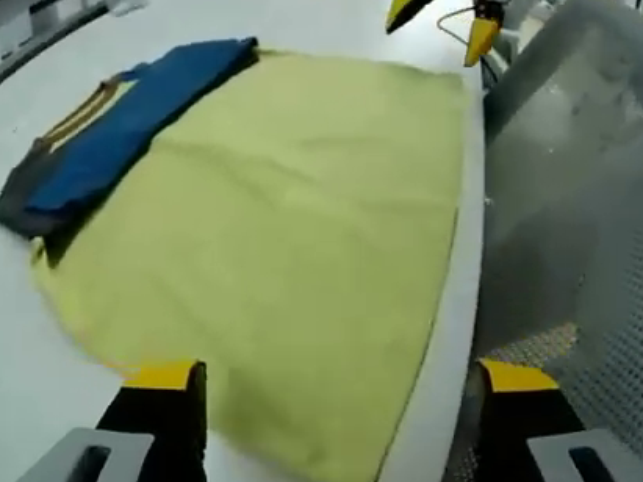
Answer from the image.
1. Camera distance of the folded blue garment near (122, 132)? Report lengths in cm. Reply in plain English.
The folded blue garment near (122, 132) sits 25.7 centimetres from the camera.
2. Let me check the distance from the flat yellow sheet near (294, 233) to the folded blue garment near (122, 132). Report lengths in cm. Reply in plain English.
The straight-line distance between the flat yellow sheet near (294, 233) and the folded blue garment near (122, 132) is 20.6 centimetres.
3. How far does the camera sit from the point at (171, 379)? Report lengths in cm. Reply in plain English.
From the lens, the point at (171, 379) is about 9.1 centimetres away.
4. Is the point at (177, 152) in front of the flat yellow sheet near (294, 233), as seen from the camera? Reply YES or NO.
NO
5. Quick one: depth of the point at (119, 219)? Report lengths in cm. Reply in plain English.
Relative to the camera, the point at (119, 219) sits at a depth of 19.9 centimetres.
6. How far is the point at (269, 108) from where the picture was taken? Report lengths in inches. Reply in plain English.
From the viewpoint of this photo, the point at (269, 108) is 10.7 inches away.
